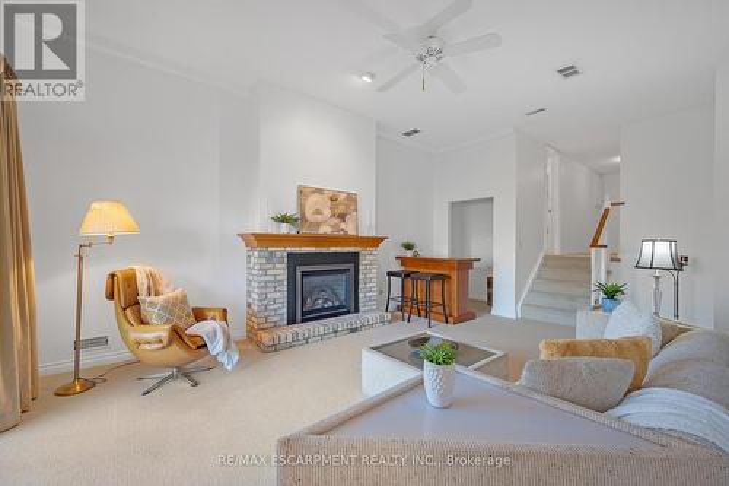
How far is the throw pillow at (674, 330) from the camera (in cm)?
195.9
